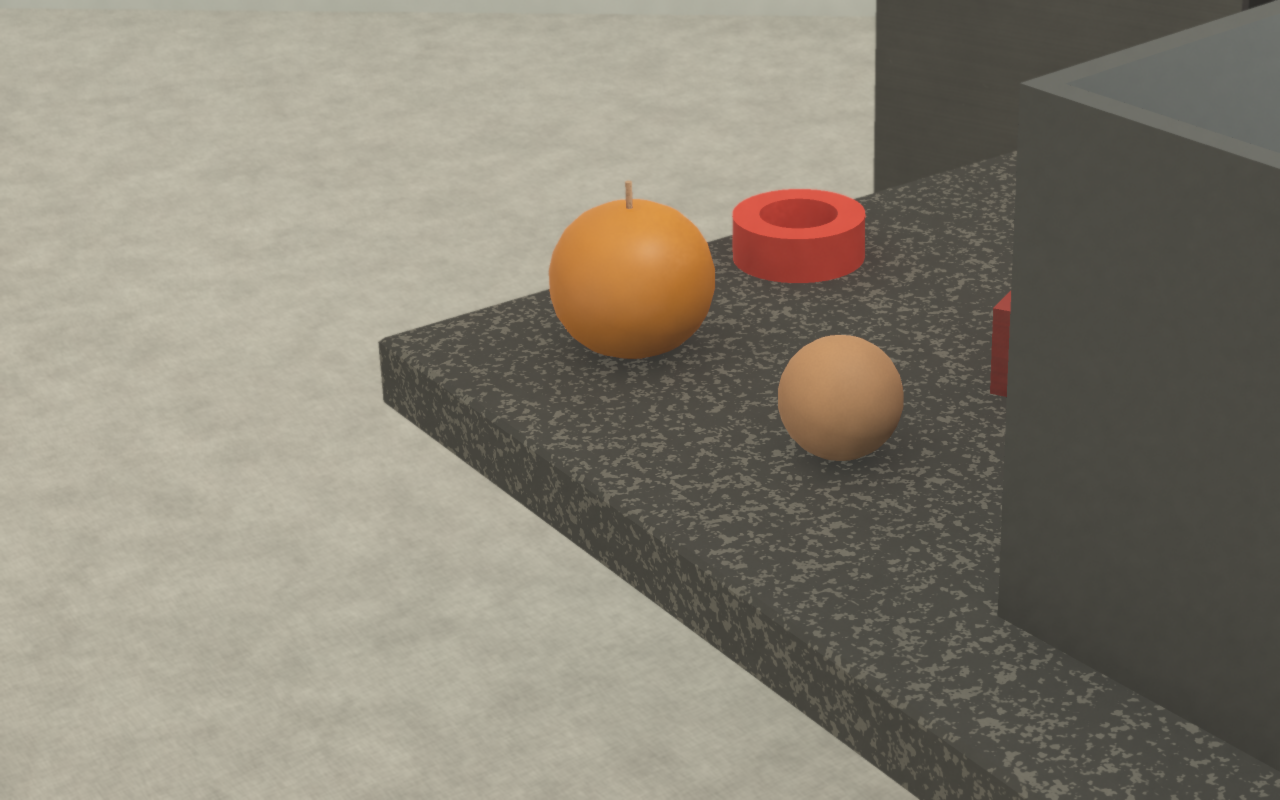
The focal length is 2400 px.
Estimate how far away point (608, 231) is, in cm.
87.1
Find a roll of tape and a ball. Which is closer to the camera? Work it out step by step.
Roll of tape: pixel (798, 235), depth ≈ 95.2 cm
Ball: pixel (840, 397), depth ≈ 79.6 cm
Comparison: 79.6 < 95.2
Closer: ball
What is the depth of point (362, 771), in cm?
214.2
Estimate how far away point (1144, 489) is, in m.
0.663
